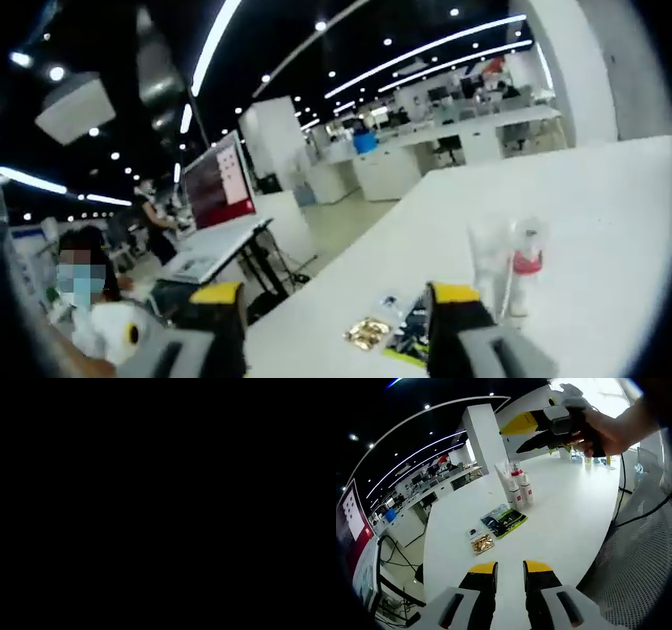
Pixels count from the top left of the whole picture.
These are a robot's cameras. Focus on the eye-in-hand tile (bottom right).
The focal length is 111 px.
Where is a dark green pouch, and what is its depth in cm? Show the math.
Pixel: (504, 521)
Edge pixels: (489, 529), (516, 510)
Size in pixels = sqrt((516 - 489)**2 + (529 - 510)**2) = 33 px
Actual size ~ 11.5 cm
Distance = focal length * actual size / size in pixels = 111 * 11.5 / 33 = 38.7 cm
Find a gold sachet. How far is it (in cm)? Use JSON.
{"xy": [482, 543], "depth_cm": 31.2}
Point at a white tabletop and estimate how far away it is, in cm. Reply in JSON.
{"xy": [567, 519], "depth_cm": 29.5}
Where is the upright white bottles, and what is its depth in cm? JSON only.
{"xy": [518, 496], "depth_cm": 37.4}
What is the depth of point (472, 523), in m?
0.42
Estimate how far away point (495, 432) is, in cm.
236.2
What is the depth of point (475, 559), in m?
0.27
